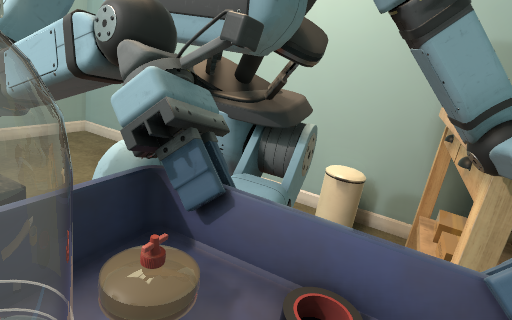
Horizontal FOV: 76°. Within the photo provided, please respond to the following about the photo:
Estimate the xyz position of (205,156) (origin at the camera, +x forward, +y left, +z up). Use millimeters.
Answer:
(276, 42, 3)

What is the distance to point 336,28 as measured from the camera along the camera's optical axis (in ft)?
6.775

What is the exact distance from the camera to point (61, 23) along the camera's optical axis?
339 mm

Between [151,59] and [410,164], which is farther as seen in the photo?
[410,164]

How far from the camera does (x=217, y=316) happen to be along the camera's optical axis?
21.9 centimetres

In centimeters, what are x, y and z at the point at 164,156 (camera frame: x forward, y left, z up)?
(28.5, 7.9, 0.3)

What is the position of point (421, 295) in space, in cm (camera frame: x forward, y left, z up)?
(22.4, -11.3, -9.2)

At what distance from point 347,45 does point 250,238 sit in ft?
6.663

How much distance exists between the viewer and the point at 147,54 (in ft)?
0.922

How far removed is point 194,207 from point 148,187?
5.1 cm

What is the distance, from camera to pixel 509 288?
0.194 meters

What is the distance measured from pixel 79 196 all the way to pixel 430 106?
2071 mm

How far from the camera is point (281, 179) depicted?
95.71 inches

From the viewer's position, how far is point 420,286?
0.734 feet

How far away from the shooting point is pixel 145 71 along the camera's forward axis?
0.262 meters

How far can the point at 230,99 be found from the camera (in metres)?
0.732

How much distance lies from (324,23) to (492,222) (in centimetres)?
170.1

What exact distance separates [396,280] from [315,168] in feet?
6.877

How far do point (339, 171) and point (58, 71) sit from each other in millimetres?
1783

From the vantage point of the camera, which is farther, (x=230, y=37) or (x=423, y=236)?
(x=423, y=236)

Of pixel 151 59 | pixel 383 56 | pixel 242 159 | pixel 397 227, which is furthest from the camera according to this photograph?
pixel 397 227

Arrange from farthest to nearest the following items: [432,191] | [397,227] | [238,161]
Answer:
[397,227] → [432,191] → [238,161]

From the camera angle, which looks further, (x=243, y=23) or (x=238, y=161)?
(x=238, y=161)
